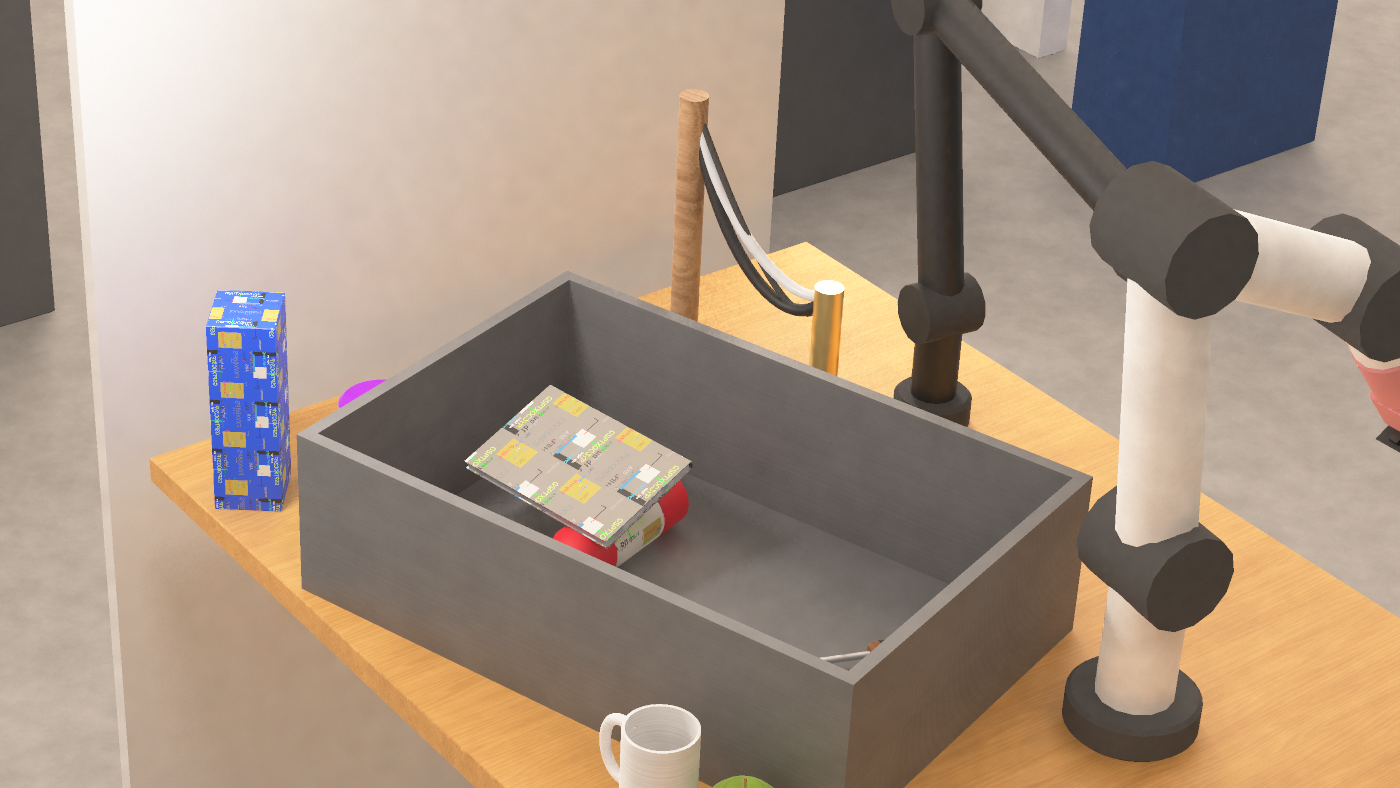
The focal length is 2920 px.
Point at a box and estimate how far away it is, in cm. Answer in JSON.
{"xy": [249, 400], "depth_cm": 277.5}
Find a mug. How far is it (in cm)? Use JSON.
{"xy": [654, 747], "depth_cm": 245.6}
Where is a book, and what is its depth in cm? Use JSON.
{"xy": [578, 466], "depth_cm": 276.6}
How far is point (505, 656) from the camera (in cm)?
259.9
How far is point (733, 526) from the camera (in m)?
2.848
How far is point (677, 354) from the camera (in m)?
2.867
